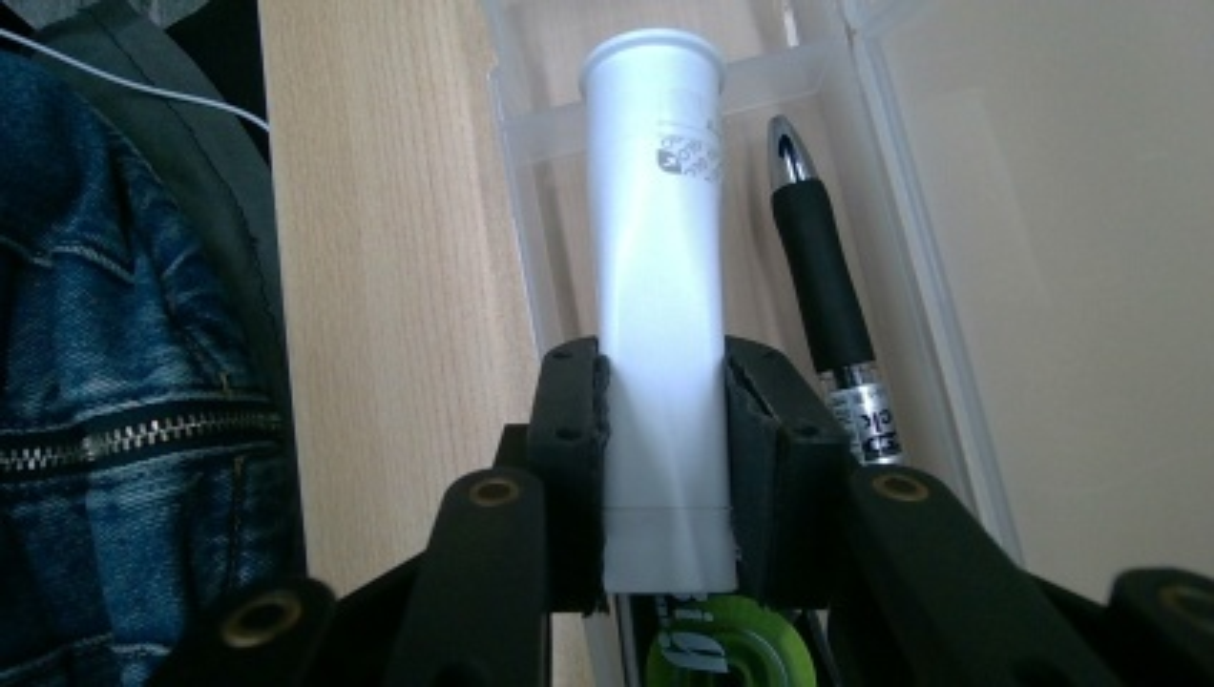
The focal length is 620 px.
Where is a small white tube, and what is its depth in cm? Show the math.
Location: (651, 72)
Endpoints: (599, 312), (719, 309)
Size in the image = √((719 − 599)² + (312 − 309)²) = 120 px
Physical size ≈ 1.9 cm
Distance = focal length × physical size ÷ size in the image = 620 × 1.9 ÷ 120 = 9.8 cm
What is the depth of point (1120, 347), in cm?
12.6
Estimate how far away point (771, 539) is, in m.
0.076
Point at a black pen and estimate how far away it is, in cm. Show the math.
Location: (831, 316)
Endpoints: (801, 301), (850, 286)
Size in the image = √((850 − 801)² + (301 − 286)²) = 51 px
Physical size ≈ 1.0 cm
Distance = focal length × physical size ÷ size in the image = 620 × 1.0 ÷ 51 = 12.2 cm
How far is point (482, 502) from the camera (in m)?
0.069
